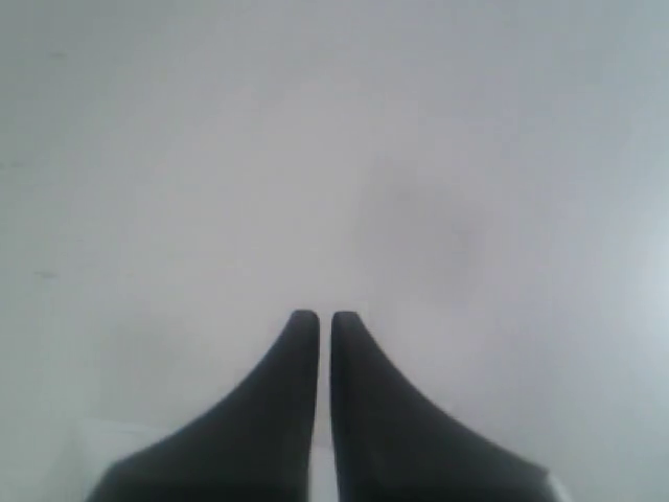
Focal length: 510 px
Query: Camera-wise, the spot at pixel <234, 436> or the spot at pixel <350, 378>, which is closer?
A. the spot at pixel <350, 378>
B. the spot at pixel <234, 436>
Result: B.
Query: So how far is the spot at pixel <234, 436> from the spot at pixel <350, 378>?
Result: 2.6cm
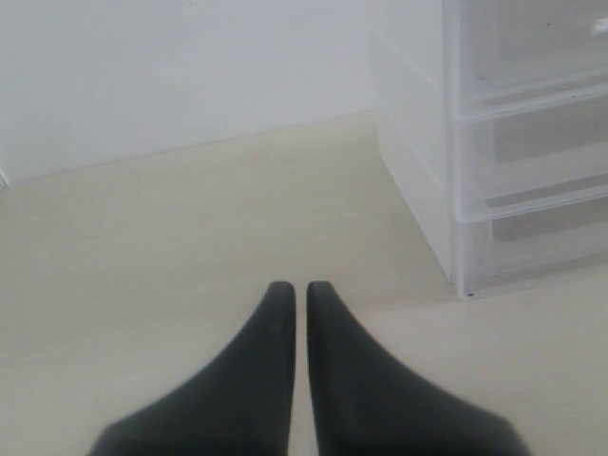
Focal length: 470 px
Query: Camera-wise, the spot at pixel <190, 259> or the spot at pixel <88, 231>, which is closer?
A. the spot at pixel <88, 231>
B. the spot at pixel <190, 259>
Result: B.
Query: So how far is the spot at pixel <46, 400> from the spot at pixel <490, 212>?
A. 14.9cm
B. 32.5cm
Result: B.
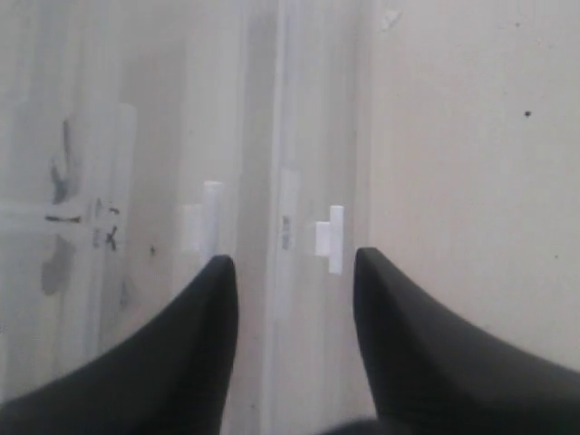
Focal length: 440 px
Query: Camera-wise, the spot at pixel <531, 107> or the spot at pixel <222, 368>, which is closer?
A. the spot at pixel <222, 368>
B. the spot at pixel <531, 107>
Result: A.
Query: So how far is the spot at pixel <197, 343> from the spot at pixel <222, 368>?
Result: 2.6cm
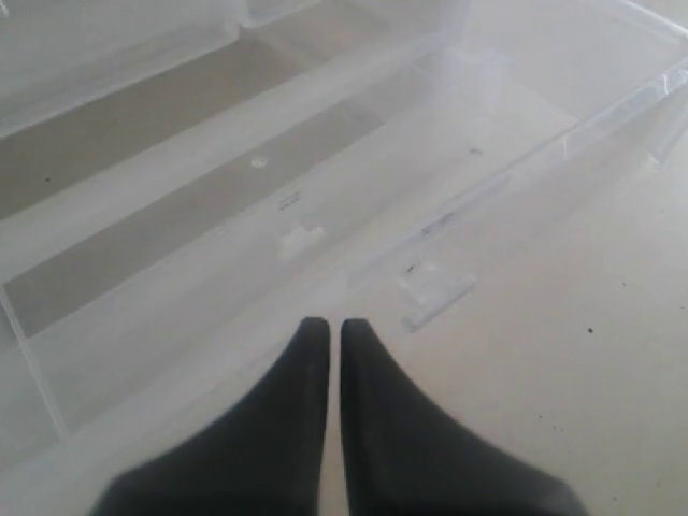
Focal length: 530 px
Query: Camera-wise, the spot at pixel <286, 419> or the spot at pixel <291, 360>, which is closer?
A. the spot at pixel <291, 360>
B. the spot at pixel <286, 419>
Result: B.
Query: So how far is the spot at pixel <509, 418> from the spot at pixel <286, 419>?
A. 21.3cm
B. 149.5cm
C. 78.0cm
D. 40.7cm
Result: A.
